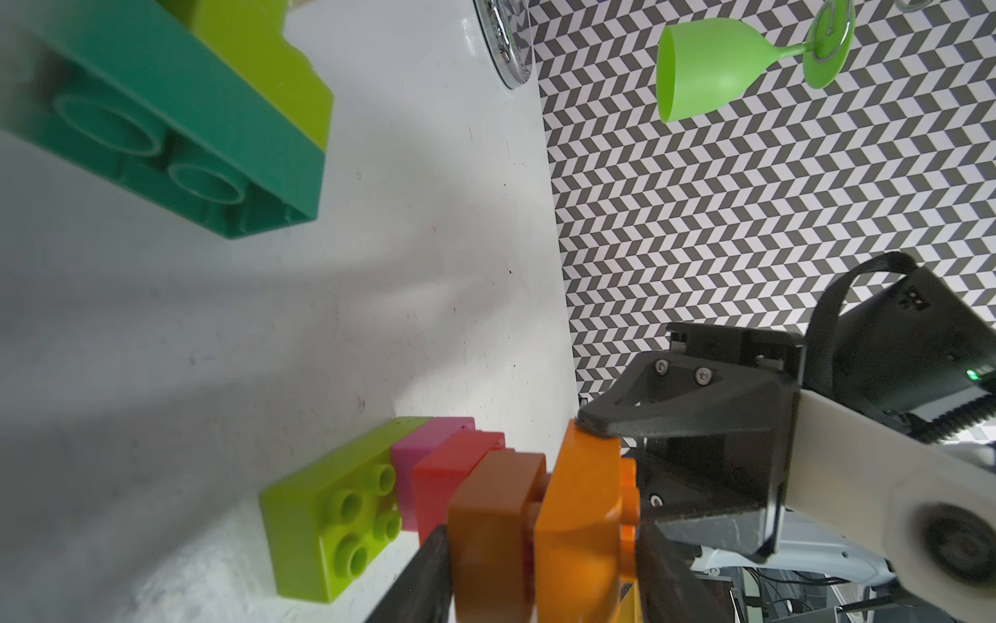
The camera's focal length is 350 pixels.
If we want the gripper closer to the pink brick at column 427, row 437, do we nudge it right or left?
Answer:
left
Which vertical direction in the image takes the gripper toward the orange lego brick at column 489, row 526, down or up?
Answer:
up
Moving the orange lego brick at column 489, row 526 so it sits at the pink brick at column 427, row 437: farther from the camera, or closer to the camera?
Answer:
farther
